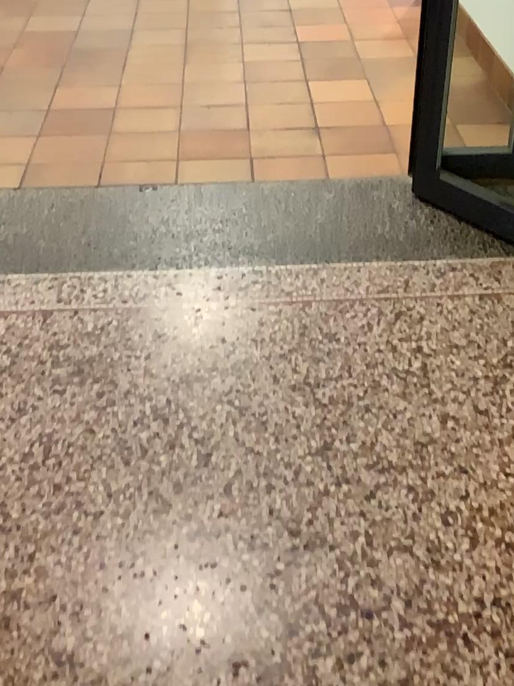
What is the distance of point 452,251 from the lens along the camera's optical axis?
9.05ft

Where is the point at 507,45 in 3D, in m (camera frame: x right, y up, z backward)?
(0.94, 1.11, -3.55)

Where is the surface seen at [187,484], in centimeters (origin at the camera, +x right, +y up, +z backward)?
(-14, -29, -202)

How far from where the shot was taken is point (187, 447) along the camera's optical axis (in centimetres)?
211

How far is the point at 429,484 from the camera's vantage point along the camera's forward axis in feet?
6.56

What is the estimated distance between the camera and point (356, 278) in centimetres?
265

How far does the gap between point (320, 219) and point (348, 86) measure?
3.73 ft

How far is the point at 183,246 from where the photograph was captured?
9.21ft

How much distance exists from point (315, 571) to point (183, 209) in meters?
1.47

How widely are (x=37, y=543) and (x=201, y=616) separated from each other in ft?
1.21

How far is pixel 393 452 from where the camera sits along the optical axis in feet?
6.83

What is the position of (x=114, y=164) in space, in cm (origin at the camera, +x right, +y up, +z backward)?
(-48, 60, -326)

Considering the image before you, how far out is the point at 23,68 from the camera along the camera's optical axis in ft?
13.3

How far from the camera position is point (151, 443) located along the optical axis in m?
2.13

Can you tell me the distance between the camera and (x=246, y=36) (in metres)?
4.36

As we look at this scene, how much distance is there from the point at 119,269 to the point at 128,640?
49.1 inches
